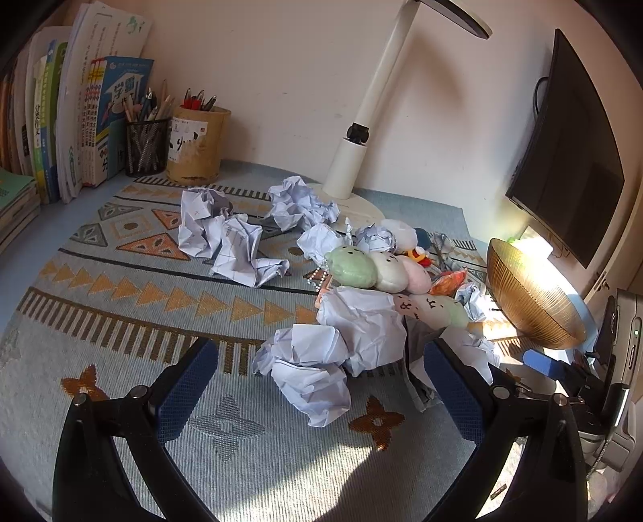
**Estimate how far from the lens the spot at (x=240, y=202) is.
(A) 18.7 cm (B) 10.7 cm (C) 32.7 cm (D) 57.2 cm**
C

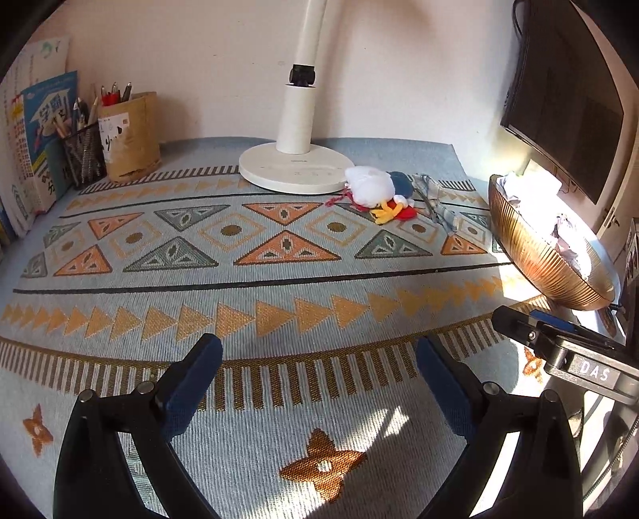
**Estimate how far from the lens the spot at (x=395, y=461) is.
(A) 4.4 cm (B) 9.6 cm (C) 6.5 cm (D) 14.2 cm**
B

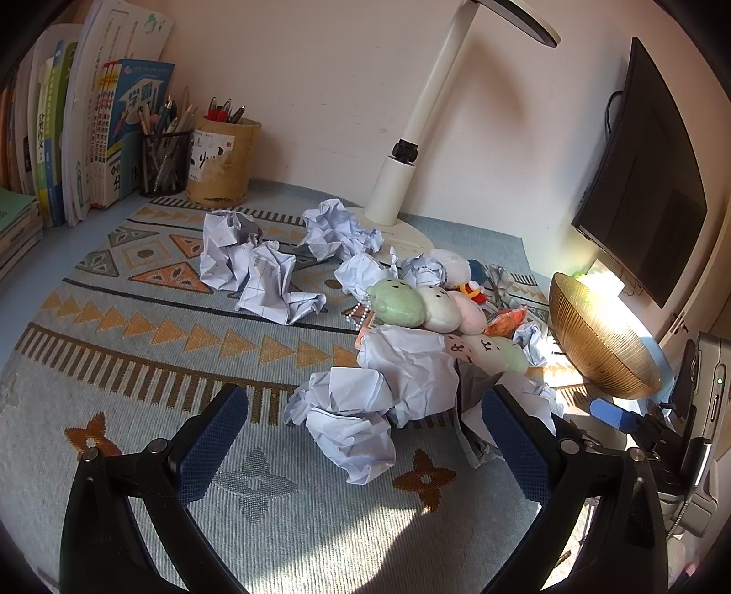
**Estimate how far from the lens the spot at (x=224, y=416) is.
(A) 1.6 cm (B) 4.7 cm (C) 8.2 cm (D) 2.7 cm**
C

